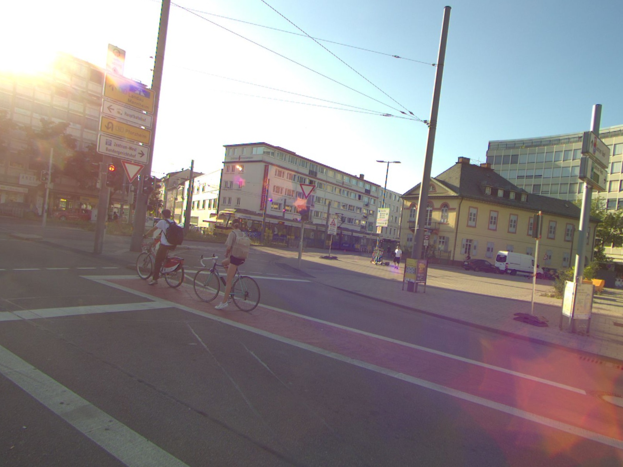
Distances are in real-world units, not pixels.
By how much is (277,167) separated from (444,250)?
1289 inches

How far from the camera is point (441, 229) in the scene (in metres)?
51.3

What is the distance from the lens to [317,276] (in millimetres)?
17148

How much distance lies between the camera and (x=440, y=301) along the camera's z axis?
12.8 m

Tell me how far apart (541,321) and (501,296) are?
715 centimetres

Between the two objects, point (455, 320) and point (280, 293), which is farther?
point (280, 293)

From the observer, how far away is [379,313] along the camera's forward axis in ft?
31.4

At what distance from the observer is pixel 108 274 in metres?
9.94

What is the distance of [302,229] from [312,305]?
41.9 metres

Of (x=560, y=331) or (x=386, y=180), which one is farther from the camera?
(x=386, y=180)

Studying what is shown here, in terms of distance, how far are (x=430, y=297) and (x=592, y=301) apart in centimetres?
504

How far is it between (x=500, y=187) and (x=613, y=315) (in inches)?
1695

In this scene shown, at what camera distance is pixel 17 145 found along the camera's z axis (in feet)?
153

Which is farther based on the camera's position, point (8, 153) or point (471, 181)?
point (471, 181)

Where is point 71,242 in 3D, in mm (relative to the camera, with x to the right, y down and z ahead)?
(-10482, 386, 17308)

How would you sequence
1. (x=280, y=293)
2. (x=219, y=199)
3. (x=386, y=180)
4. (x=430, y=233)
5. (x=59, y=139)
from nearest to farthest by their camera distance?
(x=280, y=293) < (x=386, y=180) < (x=59, y=139) < (x=430, y=233) < (x=219, y=199)

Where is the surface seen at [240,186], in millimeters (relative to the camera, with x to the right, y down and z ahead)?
(-12501, -7931, 69241)

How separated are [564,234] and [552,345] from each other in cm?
5698

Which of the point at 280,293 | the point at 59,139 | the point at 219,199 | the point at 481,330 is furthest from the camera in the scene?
the point at 219,199

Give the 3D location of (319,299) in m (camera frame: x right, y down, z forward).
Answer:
(0.25, 1.79, 10.79)

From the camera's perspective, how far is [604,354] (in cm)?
762

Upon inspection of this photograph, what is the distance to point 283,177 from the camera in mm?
70467

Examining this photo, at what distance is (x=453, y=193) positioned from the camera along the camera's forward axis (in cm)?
4987
